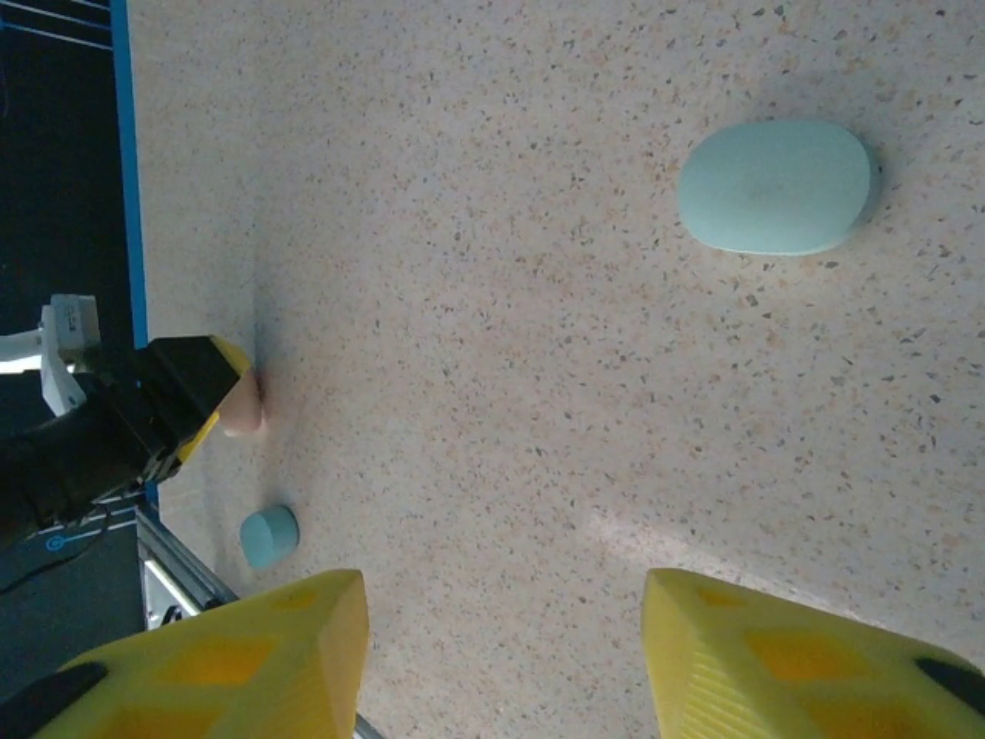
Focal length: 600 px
the mint case @ <773, 188> side relative to gripper (left/right) - right
Image vertical correction to aim the jaws at the mint case @ <773, 188> - up
